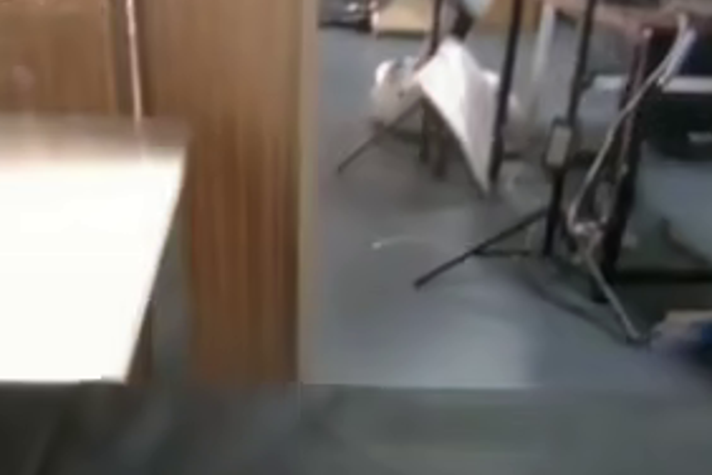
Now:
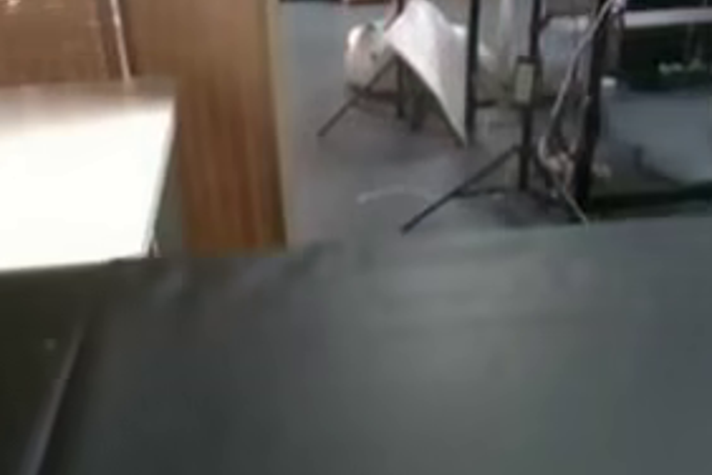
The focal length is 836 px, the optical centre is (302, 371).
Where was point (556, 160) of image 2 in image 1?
[584, 227]
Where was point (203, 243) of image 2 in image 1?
[204, 304]
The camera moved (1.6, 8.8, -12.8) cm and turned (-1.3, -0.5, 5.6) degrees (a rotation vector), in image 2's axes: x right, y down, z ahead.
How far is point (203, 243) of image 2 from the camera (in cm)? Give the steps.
In image 1: (204, 304)
Lens distortion: small
Corrected for the turn = (204, 304) rotated by (1.3, 0.5, -5.6) degrees = (204, 295)
Shift in y = 295 - 243 = 52 px
Pixels from centre = 295 - 371 = -76 px
Depth = (focal length * move down - pixels from centre * move ahead) / shift = (836 * 8.8 - (-76) * (-12.8)) / 52 = (7356.8 - 972.8) / 52 = 6384 / 52 = 122.8 cm
